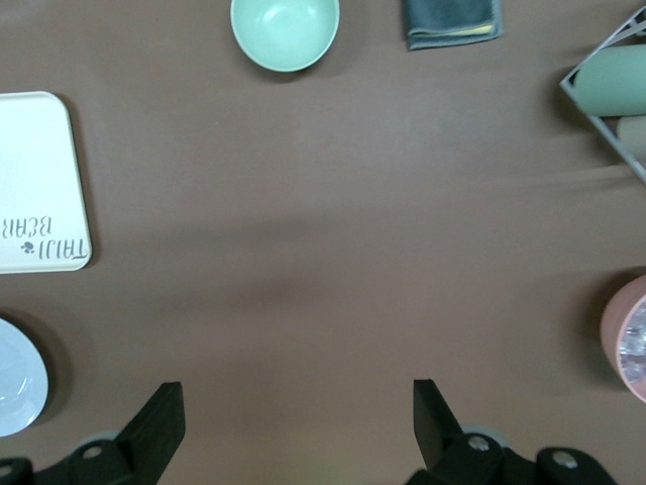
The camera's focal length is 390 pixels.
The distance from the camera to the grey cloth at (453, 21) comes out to 505 mm.
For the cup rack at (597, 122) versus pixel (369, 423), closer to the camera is the cup rack at (597, 122).
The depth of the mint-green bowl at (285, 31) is 521 mm.
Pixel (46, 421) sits 675 mm from the camera.
